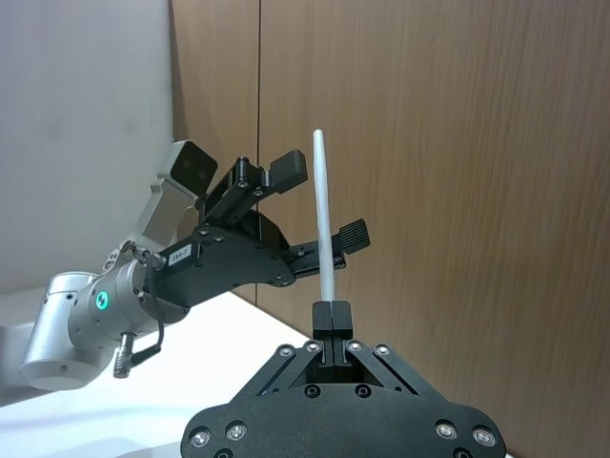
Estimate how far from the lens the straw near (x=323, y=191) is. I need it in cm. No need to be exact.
19cm
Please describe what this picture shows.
Two robotic grippers are near a thin white stick-like object that stands upright in front of a wood-grain panel, with a white surface below.
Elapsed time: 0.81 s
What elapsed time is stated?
0.81 s
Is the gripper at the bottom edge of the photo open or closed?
The gripper is closed.
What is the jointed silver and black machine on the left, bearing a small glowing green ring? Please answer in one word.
Robot
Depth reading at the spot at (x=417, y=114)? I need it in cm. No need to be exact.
45cm
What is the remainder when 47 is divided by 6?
The remainder is 5.
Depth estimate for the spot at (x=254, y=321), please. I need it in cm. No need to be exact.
70cm
